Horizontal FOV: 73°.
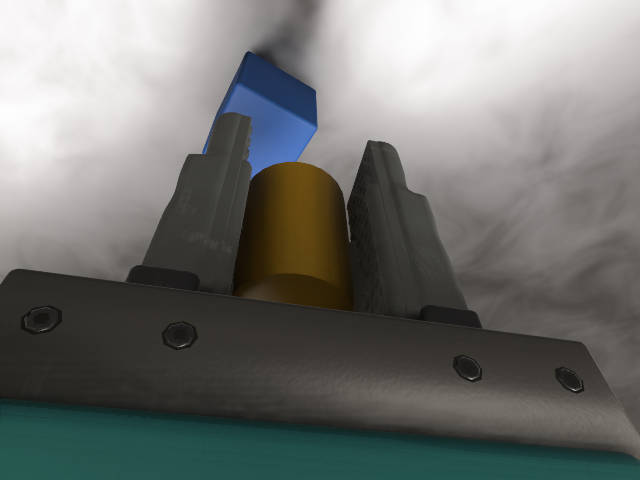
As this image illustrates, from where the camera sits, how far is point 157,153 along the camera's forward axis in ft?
0.88

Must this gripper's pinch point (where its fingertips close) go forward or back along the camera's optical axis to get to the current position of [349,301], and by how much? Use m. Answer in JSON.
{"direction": "back", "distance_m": 0.034}

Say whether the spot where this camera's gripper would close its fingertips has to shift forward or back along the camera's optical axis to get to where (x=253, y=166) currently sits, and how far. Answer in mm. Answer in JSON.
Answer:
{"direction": "forward", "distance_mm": 70}

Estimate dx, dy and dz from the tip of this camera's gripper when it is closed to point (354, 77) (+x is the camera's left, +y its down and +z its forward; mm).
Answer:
(-25, -63, 90)

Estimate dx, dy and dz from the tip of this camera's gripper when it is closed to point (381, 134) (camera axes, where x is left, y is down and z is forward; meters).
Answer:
(-0.043, -0.037, 0.112)

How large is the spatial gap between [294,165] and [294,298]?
0.06 m

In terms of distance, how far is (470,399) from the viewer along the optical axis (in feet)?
0.21

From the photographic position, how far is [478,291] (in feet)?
1.17

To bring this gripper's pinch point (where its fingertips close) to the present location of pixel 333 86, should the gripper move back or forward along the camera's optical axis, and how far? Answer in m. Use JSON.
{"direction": "forward", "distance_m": 0.093}

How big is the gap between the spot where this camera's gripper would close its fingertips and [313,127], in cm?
6.3

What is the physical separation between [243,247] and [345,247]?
0.100 ft

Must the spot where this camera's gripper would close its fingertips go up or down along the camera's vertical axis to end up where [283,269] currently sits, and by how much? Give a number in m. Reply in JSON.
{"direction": "down", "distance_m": 0.034}

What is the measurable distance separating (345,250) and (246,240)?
0.096ft

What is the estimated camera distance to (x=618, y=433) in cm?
6.4

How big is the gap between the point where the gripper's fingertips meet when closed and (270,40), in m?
0.11

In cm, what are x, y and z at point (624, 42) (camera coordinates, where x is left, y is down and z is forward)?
(-16.2, -10.5, 23.2)

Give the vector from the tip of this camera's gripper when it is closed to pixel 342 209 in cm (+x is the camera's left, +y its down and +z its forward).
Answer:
(-1.3, 1.6, -0.3)

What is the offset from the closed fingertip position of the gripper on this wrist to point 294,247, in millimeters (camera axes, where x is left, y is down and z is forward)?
(1, 28, -35)

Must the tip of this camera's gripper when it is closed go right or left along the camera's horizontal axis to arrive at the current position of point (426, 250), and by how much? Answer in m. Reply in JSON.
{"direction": "right", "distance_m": 0.031}

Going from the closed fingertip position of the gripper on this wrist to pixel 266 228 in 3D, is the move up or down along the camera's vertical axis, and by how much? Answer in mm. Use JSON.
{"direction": "down", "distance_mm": 23}
